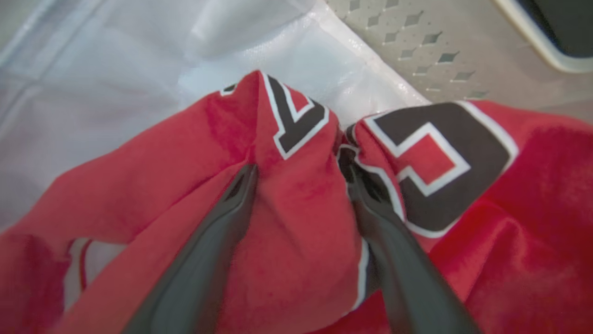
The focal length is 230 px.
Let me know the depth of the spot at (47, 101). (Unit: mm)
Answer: It's 157mm away.
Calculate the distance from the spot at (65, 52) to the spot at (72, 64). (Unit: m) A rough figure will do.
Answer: I'd say 0.01m.
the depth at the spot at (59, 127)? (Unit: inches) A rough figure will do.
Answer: It's about 6in away.
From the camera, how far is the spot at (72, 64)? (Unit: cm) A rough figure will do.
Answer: Around 16cm.
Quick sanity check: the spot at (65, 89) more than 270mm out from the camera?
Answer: no
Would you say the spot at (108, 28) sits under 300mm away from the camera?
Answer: yes
